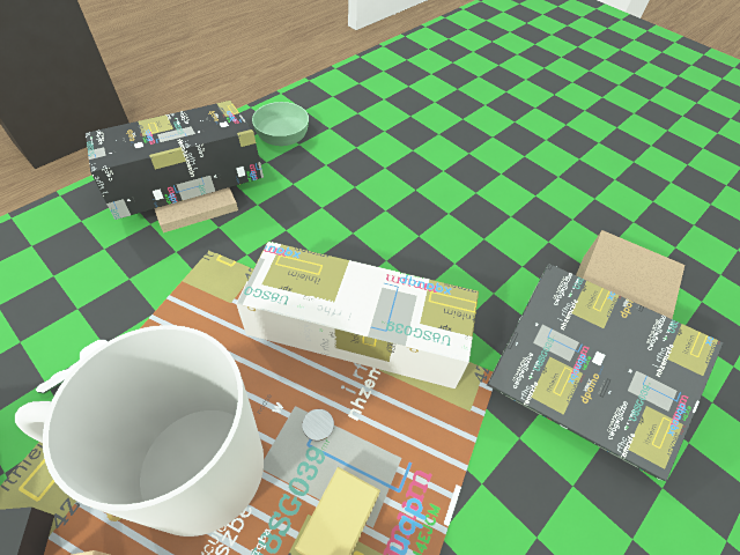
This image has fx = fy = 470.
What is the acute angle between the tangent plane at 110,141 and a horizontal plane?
12 degrees

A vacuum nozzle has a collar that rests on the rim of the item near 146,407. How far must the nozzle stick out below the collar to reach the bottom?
10.6 centimetres

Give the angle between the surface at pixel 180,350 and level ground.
88 degrees

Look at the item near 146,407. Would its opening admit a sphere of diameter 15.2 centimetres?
Nope

